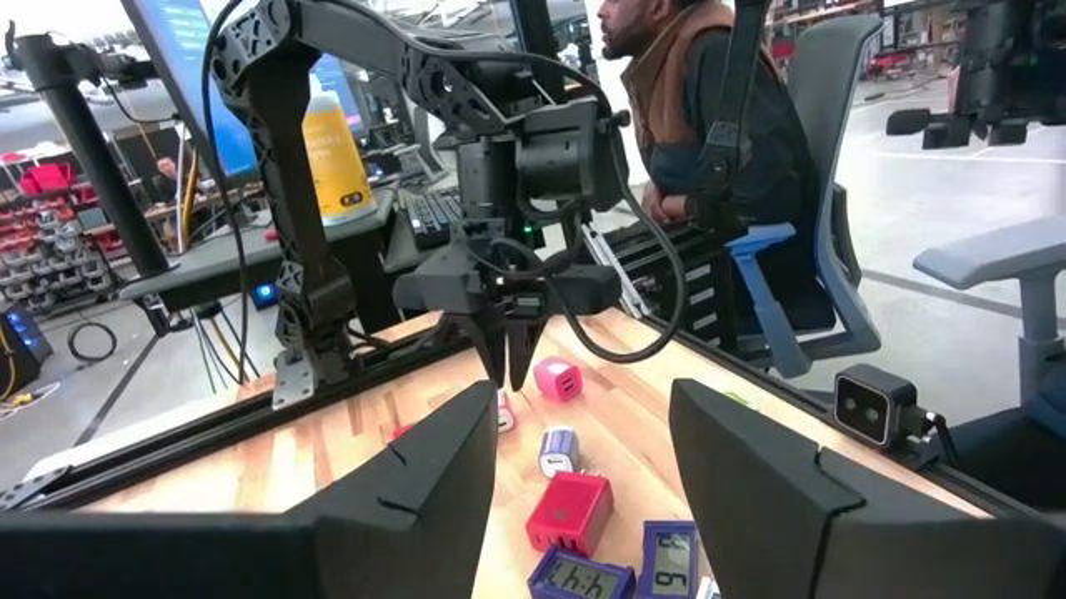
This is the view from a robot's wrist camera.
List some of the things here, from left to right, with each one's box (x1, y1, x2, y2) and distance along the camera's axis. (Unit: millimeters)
red cube: [526, 471, 613, 557], 379 mm
white and purple cube: [540, 426, 580, 478], 448 mm
purple digital timer: [636, 521, 700, 599], 350 mm
office chair: [728, 15, 883, 378], 1041 mm
black camera: [833, 364, 918, 449], 383 mm
office chair: [913, 216, 1066, 439], 709 mm

